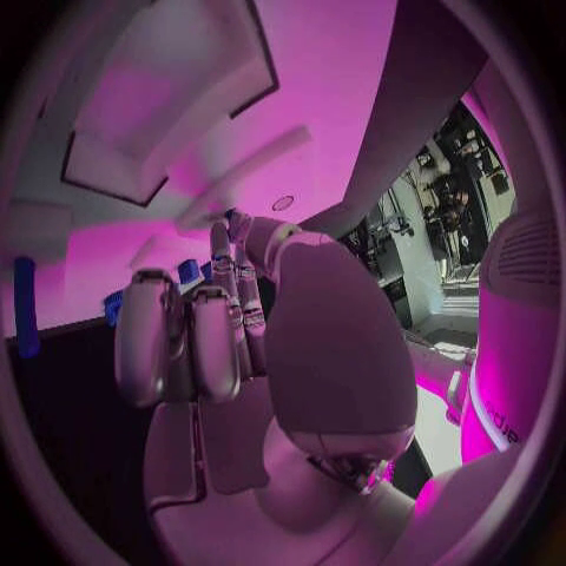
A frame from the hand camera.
what is distance of the spot at (230, 179) to the camera

about 3.5 inches

How far does the spot at (403, 153) sit from the spot at (229, 182)?

about 8.6 inches

How far apart are the spot at (308, 206) and the spot at (228, 202) in real space, point to point?

about 4.7 inches

Which one's nearer, the spot at (247, 192) or the spot at (308, 206)?

the spot at (247, 192)

If I'm looking through this camera, how far away is the spot at (295, 151)?

about 3.5 inches

So how far is the spot at (230, 179) from the spot at (295, 151)?

about 1.7 inches

If I'm looking through this camera, how far away is the spot at (229, 182)?

about 3.6 inches

